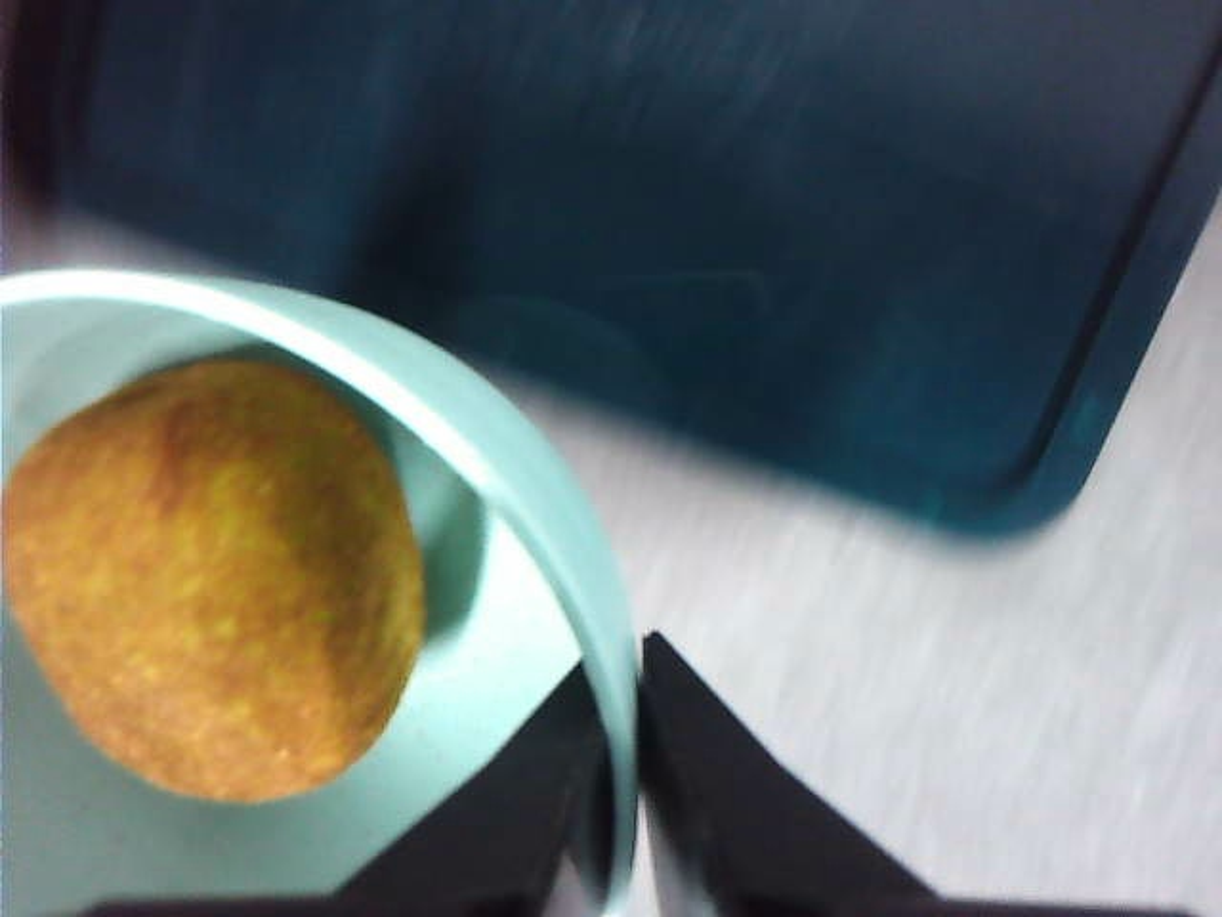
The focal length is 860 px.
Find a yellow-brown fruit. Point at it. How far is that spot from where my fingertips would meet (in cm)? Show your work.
Where the fingertips would meet: at (633, 662), depth ≈ 12.3 cm
Yellow-brown fruit: at (212, 575), depth ≈ 10.4 cm
Ahead = object depth − fingertip depth = 10.4 − 12.3 = -1.9 cm
Right of the fingertips ≈ -5.1 cm
Down from the fingertips ≈ -1.5 cm
Distance = √(ahead² + right² + down²) = √((-1.9)² + (-5.1)² + (-1.5)²) = 5.6 cm
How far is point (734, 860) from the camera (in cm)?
7.1
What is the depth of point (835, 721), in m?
0.225
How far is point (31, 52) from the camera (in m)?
0.203
